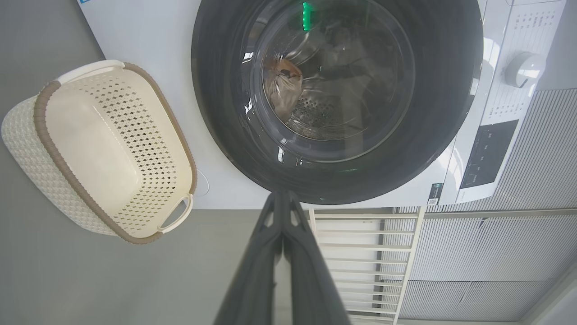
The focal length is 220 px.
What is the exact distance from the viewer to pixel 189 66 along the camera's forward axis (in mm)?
411

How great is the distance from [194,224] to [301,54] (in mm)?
575

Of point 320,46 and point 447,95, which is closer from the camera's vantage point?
point 447,95

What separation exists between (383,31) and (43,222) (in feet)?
2.03

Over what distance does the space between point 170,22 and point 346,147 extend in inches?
15.65

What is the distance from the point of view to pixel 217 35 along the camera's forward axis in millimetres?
349

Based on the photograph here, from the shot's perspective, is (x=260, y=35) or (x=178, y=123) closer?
(x=260, y=35)

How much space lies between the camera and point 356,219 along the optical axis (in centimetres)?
153.5

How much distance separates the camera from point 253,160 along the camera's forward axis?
1.472 feet

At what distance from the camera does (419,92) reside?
1.193ft

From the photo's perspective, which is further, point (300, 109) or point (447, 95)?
point (300, 109)

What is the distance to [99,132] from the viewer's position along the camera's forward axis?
17.04 inches

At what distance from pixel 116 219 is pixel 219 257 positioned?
46.5cm

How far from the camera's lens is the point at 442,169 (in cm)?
44.1

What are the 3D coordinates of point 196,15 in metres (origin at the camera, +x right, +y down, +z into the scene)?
(-0.143, -0.222, 0.339)

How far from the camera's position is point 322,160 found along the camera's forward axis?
462 millimetres

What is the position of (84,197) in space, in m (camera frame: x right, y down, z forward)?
(-0.269, 0.053, 0.284)

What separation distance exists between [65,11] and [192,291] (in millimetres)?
726

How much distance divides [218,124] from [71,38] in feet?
1.03

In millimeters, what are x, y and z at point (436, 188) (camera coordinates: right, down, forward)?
(316, 65, 466)

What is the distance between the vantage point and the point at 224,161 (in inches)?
20.35
